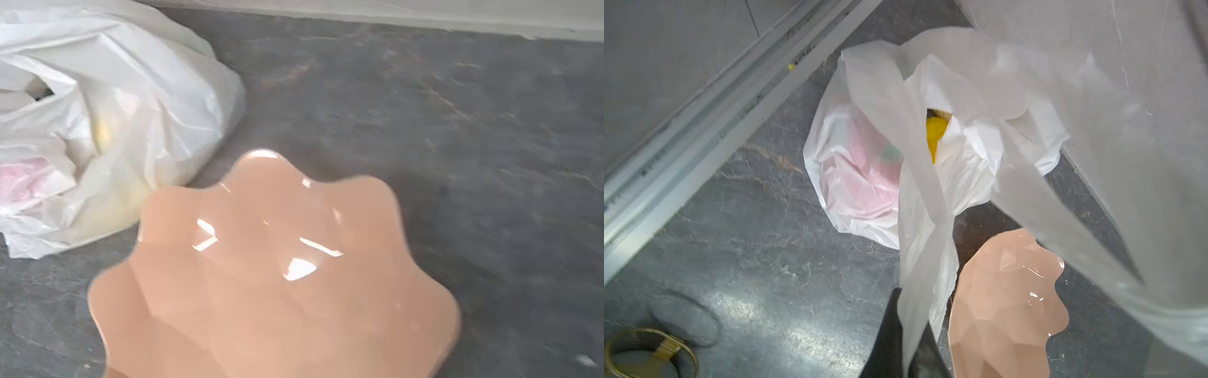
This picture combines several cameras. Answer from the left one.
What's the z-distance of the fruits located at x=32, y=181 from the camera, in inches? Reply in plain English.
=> The estimated depth of the fruits located at x=32, y=181 from the camera is 15.7 inches.
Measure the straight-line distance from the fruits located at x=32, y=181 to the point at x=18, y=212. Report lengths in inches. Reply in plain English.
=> Straight-line distance, the fruits located at x=32, y=181 to the point at x=18, y=212: 1.4 inches.
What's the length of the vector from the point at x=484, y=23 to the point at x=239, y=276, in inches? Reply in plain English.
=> Measured in 3D, the distance from the point at x=484, y=23 to the point at x=239, y=276 is 13.3 inches.
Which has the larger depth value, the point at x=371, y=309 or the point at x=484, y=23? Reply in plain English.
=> Of the point at x=371, y=309 and the point at x=484, y=23, the more distant from the viewpoint is the point at x=484, y=23.
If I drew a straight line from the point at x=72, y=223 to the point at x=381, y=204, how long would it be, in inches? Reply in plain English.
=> distance from the point at x=72, y=223 to the point at x=381, y=204 is roughly 10.9 inches
